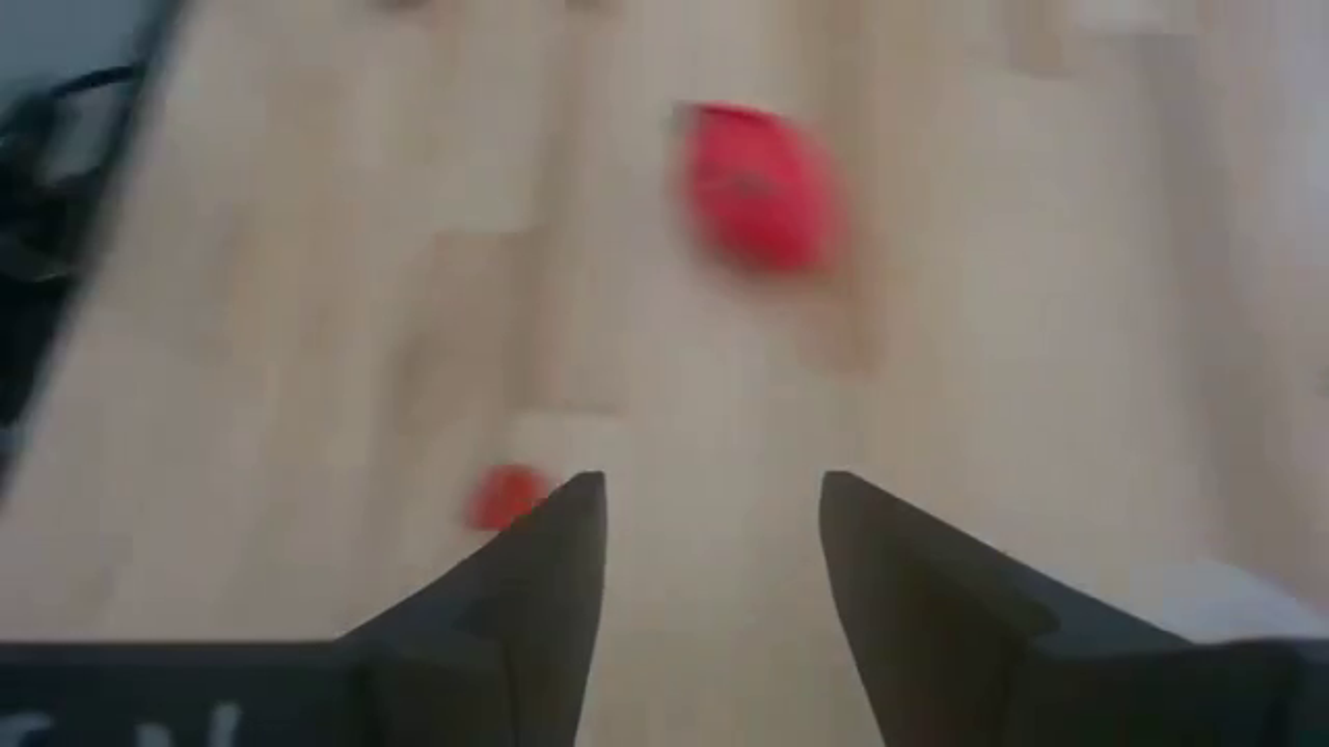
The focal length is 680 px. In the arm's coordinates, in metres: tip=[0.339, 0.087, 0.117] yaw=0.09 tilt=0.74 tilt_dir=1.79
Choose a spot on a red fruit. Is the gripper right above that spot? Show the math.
Red fruit: pixel (758, 179)
Spot straight below the gripper: (735, 568)
Gap right in the picture ≈ 0.014 m
Gap up in the picture ≈ 0.123 m
Picture right, in the arm's axes = (cos(yaw), sin(yaw)) = (cos(0.09), sin(0.09)) = (0.996, 0.090)
Picture up, in the arm's axes = (-sin(yaw), cos(yaw)) = (-0.090, 0.996)
Move = gap right * picture right + gap up * picture up = 0.014 * (0.996, 0.090) + 0.123 * (-0.090, 0.996) = (0.003, 0.124) m
Target = tip + move = (0.339, 0.087) + (0.003, 0.124) = (0.342, 0.211) m
Length of the move = sqrt(0.003^2 + 0.124^2) = 0.124 m
Lined up (within 0.02 m)? 0.124 >= 0.02, so no
